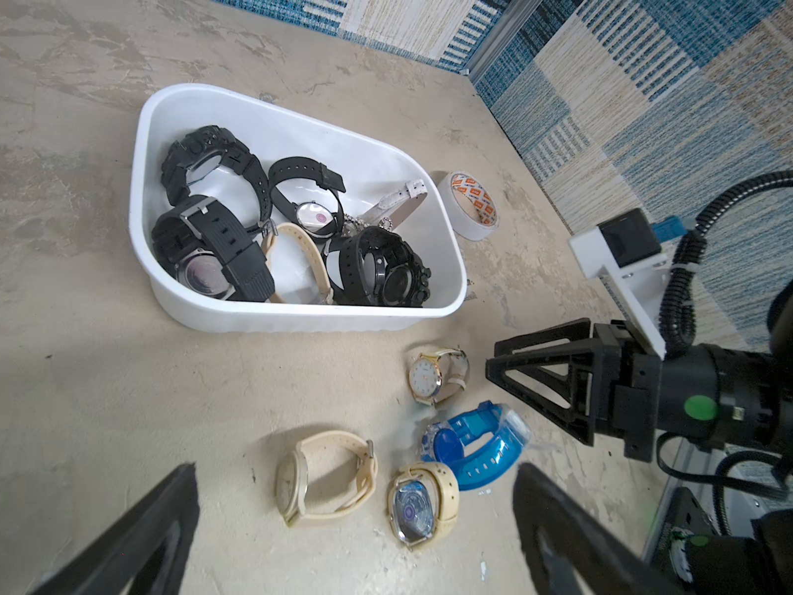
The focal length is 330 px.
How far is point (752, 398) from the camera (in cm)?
19.9
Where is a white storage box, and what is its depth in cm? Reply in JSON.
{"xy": [279, 133], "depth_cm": 27.1}
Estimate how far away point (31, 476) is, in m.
0.156
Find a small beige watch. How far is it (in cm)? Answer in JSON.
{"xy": [434, 385], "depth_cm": 26.4}
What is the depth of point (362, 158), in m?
0.314
